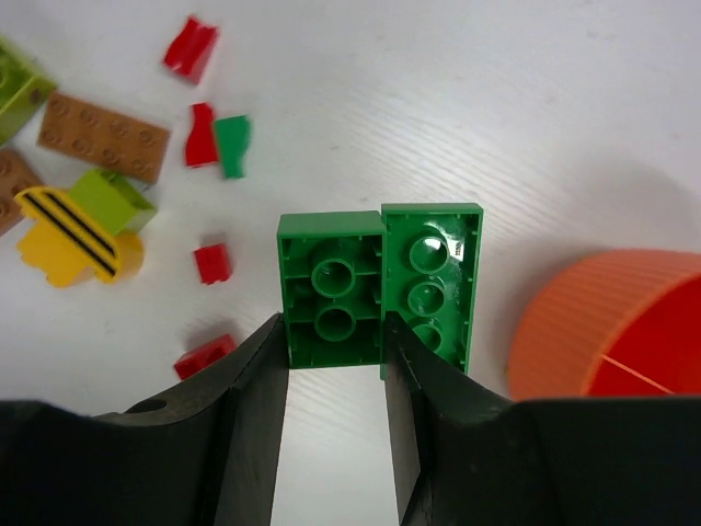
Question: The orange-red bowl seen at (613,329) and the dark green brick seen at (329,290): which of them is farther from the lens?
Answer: orange-red bowl

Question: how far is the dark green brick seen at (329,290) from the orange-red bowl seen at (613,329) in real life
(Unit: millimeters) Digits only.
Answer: 131

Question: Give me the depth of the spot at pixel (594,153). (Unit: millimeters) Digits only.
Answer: 269

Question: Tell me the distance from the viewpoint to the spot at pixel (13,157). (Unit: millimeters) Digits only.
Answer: 234

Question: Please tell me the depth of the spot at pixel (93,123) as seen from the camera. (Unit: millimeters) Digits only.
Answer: 231

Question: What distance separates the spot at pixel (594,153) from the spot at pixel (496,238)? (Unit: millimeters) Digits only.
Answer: 81

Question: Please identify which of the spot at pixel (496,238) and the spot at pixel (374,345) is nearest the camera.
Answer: spot at pixel (374,345)

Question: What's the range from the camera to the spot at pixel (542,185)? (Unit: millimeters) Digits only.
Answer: 269

